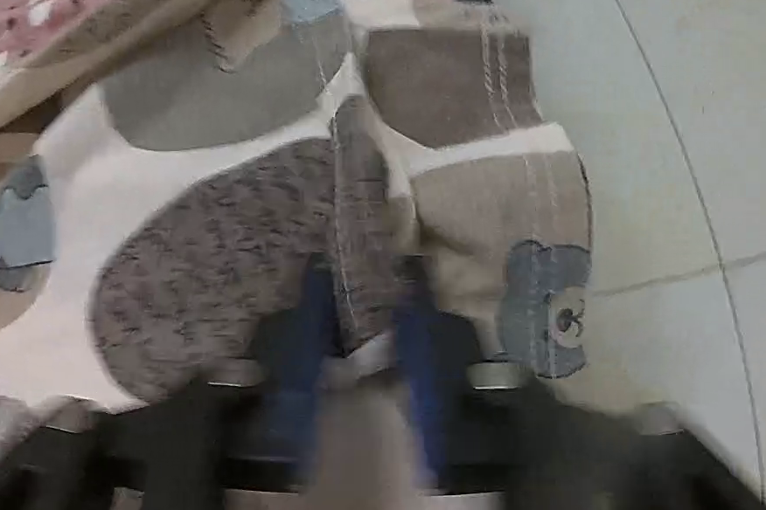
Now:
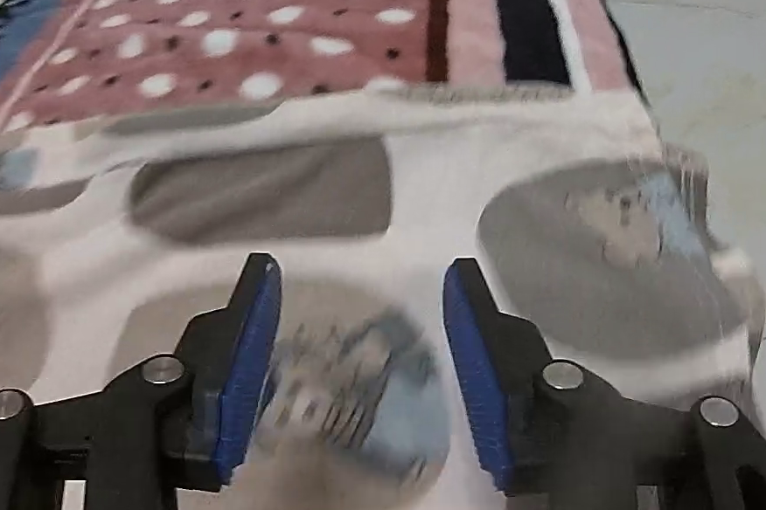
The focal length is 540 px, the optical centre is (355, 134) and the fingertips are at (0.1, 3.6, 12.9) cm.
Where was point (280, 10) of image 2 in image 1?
out of view
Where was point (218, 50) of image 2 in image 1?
[38, 19]
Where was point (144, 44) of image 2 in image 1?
out of view
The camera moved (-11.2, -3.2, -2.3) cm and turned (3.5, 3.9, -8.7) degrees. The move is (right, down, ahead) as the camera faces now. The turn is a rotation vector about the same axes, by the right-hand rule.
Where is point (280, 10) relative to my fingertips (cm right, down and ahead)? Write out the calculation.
Same point in image 1: out of view, so can't triangulate
Depth: about 29.9 cm
Right of the camera: about -4.3 cm
Down from the camera: about -7.1 cm
Offset = (right, down, depth) - fingertips = (-4.3, -7.1, 29.9) - (0.1, 3.6, 12.9) = (-4.4, -10.7, 17.0) cm
Between the fingers? no
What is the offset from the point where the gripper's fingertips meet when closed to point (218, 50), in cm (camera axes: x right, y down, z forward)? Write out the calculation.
Same point in image 1: (38, 19)
Lens distortion: too large to triangulate
Depth: about 27.7 cm
Right of the camera: about -7.3 cm
Down from the camera: about -4.5 cm
Offset = (right, down, depth) - fingertips = (-7.3, -4.5, 27.7) - (0.1, 3.6, 12.9) = (-7.4, -8.1, 14.8) cm
Between the fingers? no
